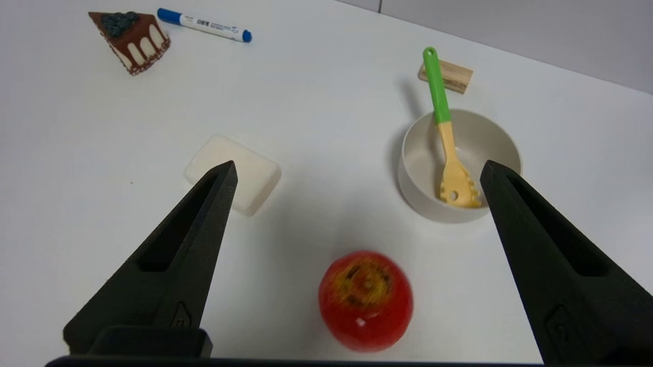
Prompt: The spot occupied by the spoon at column 445, row 137 is where the bowl at column 423, row 193 needs to end up; what move in the camera's left/right, up/down and forward/back directions gets it there? (Unit: inches)
Response: right 1.4 inches / up 2.3 inches / forward 1.7 inches

Prompt: In this gripper camera view, is the red apple too wide to fit between fingers that open to 5 inches? Reply YES or NO.
Response: NO

Prompt: In this photo, would you say the bowl at column 423, row 193 is down or up from the red apple?
Response: up

